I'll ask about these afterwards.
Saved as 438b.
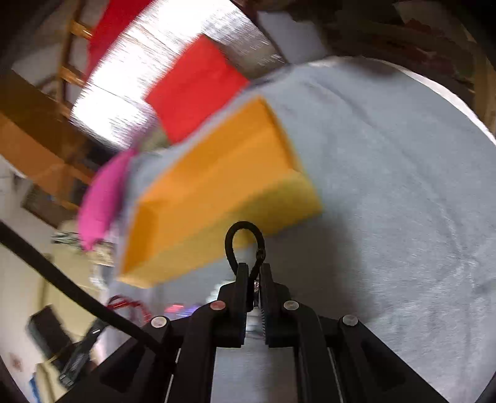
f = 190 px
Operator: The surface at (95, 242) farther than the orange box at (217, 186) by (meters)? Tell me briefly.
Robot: Around 0.319 metres deeper.
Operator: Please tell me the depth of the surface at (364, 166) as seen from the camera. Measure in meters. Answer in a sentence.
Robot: Its depth is about 0.167 metres.
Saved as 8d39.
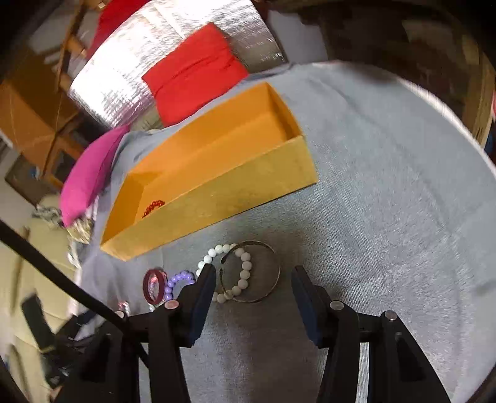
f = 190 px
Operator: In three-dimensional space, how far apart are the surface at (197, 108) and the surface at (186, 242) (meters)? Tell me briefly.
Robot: Looks like 0.574 metres.
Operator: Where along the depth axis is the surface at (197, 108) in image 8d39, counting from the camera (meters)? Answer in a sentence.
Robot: It's roughly 0.598 metres from the lens.
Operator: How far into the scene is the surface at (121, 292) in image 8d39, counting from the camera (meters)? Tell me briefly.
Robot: Estimated at 0.281 metres.
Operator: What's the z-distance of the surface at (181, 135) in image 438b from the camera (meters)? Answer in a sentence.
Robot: That's 0.656 metres.
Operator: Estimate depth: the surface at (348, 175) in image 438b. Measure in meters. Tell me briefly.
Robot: About 0.175 metres from the camera.
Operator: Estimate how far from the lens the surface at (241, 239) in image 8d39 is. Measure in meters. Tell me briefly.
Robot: Roughly 0.204 metres.
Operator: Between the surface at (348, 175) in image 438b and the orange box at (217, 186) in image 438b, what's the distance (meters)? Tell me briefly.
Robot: Around 0.208 metres, point to point.
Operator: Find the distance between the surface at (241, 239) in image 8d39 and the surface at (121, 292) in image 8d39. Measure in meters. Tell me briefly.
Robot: Close to 0.276 metres.
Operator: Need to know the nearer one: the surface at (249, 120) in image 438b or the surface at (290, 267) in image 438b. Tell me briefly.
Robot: The surface at (290, 267) in image 438b.
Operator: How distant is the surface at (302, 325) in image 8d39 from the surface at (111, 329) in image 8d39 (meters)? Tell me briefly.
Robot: Best guess: 0.136 metres.
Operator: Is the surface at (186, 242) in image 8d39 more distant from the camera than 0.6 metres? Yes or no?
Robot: no
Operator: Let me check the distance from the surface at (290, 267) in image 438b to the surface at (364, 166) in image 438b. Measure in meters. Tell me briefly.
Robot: Looks like 0.129 metres.
